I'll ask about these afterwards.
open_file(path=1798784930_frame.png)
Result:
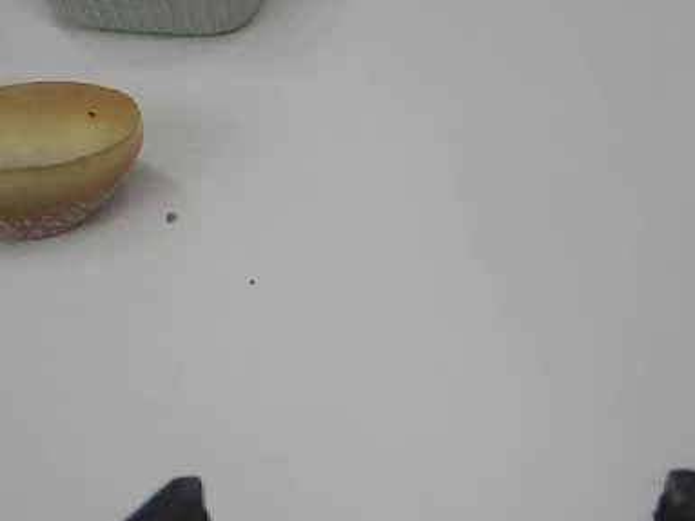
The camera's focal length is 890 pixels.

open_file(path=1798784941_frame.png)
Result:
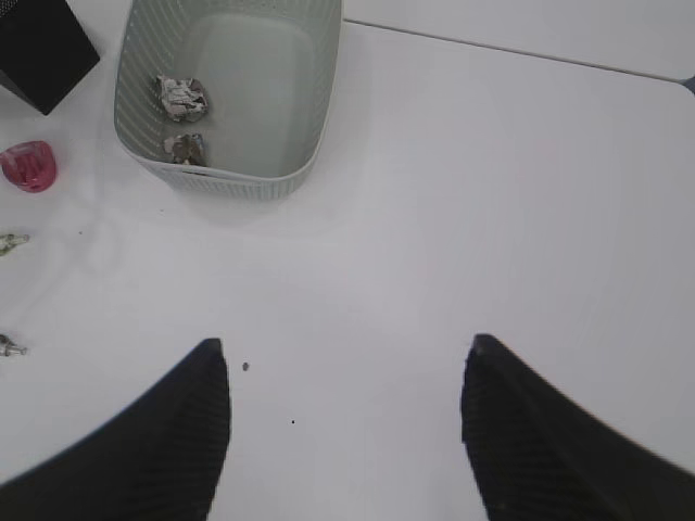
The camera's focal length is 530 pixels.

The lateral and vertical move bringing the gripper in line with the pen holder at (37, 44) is 0.227m to the left and 0.039m up.
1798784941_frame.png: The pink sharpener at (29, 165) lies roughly 0.421m from the fingertips.
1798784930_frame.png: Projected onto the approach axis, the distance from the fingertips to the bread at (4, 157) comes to 0.283m.
